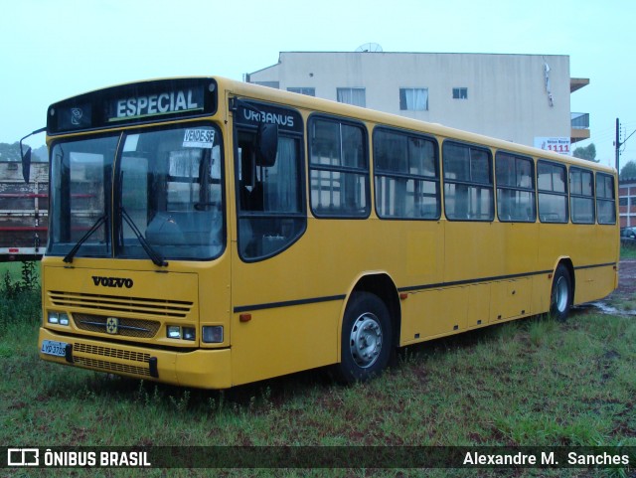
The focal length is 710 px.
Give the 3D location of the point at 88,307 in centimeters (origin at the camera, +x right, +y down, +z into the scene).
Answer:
(-211, 63, 654)

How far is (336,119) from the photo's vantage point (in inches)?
287

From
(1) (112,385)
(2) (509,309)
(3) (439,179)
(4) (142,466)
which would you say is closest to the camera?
(4) (142,466)

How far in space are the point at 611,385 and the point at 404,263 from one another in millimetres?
2531

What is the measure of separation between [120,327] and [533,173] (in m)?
7.53

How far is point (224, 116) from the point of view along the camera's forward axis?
233 inches

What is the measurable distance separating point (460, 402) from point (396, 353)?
1.81 m

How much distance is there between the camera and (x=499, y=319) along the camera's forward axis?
10.3 meters

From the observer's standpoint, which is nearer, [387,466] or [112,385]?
[387,466]

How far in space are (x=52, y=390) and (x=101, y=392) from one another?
0.52 meters

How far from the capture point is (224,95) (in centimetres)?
595

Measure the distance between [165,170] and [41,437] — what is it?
2405 millimetres

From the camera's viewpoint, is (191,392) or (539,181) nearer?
(191,392)

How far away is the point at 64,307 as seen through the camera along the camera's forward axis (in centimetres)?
676

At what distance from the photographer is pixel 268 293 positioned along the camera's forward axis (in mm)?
6277

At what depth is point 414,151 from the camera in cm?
850

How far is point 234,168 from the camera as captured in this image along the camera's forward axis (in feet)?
19.6

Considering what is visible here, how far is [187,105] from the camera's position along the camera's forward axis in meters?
6.07

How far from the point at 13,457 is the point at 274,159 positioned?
310 centimetres

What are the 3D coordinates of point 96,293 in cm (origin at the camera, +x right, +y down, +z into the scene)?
(-201, 50, 645)

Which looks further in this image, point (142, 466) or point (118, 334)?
point (118, 334)

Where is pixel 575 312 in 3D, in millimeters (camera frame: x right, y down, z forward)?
(5034, 1436, 13828)

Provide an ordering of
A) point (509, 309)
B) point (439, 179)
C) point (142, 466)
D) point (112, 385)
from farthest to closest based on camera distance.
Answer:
point (509, 309) → point (439, 179) → point (112, 385) → point (142, 466)
